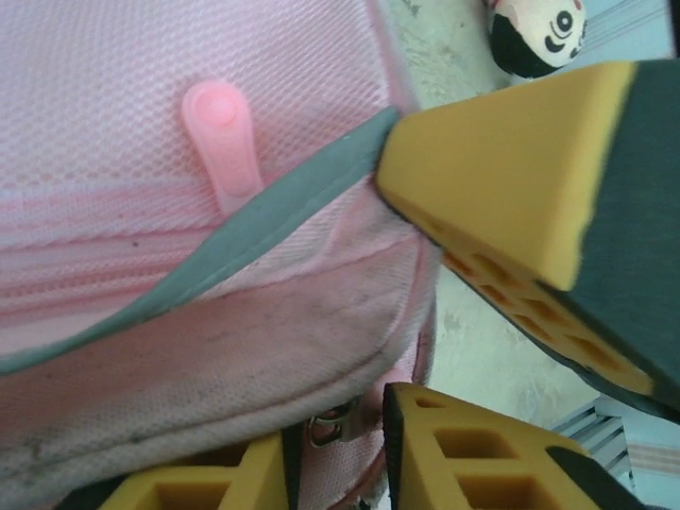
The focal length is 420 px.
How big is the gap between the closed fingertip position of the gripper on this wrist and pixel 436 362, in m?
0.263

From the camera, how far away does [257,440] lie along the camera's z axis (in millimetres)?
69

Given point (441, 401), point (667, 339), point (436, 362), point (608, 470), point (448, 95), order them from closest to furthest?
point (667, 339), point (441, 401), point (436, 362), point (448, 95), point (608, 470)

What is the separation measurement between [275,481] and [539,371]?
0.460 meters

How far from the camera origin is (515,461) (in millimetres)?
60

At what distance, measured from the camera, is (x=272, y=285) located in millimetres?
86

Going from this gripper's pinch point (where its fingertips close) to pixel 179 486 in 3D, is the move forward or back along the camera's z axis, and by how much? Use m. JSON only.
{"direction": "back", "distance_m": 0.034}

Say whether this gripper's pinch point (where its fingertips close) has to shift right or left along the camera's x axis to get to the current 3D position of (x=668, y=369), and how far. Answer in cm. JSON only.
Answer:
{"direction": "right", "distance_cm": 4.4}

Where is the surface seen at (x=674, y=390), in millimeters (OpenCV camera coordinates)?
(49, 20, 60)

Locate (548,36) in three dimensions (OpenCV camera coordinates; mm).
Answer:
(236, -242, 458)

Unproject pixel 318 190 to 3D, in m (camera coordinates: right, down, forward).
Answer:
(-0.004, -0.013, 0.085)

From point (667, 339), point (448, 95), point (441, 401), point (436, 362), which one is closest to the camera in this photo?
point (667, 339)

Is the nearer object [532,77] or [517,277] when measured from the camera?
[517,277]

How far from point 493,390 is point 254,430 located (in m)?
0.370

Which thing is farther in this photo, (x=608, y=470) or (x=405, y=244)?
(x=608, y=470)

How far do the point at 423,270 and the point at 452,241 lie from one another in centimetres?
1.4

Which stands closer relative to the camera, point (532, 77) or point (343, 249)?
point (343, 249)

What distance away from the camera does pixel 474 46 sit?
1.608ft

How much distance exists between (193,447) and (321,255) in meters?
0.043

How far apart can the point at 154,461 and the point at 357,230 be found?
2.18 inches

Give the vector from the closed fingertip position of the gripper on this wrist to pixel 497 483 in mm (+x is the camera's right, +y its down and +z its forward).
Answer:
(21, -2, -34)

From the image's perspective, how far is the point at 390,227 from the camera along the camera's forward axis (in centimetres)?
9.0

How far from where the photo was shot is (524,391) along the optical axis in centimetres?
42.5

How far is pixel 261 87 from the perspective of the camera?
0.285ft

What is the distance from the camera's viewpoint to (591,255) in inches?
2.17

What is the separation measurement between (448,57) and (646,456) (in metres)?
0.593

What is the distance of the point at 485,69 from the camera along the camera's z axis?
499 mm
